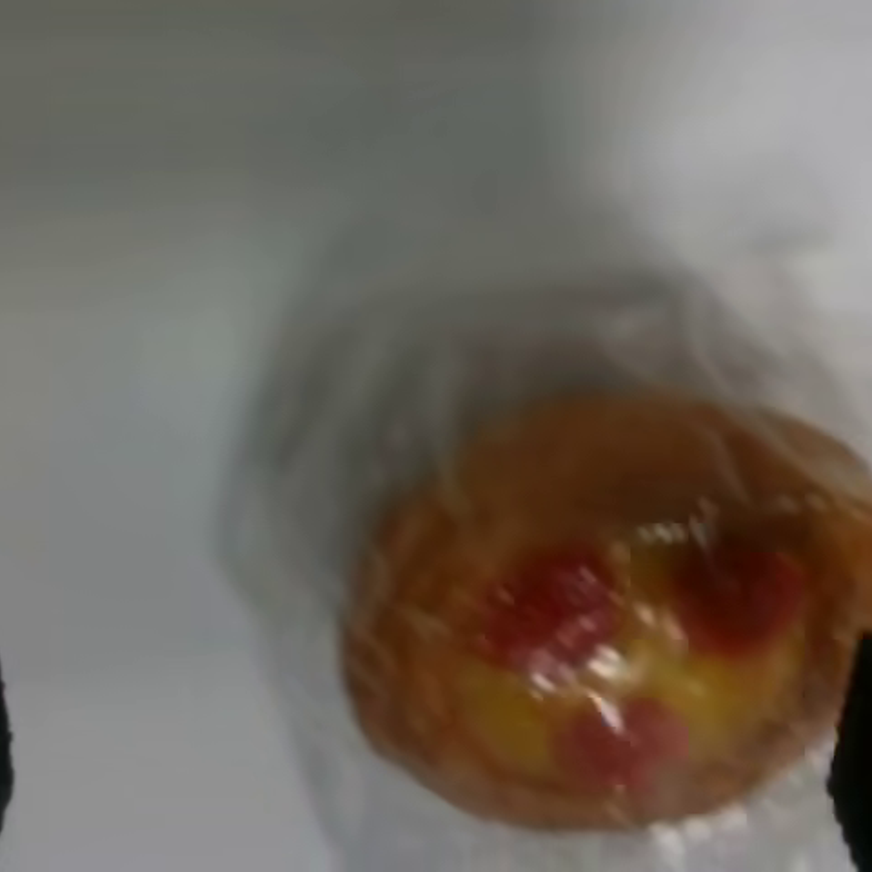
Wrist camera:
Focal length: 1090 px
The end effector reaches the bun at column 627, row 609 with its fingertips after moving 2 centimeters right, 1 centimeter up and 1 centimeter forward.
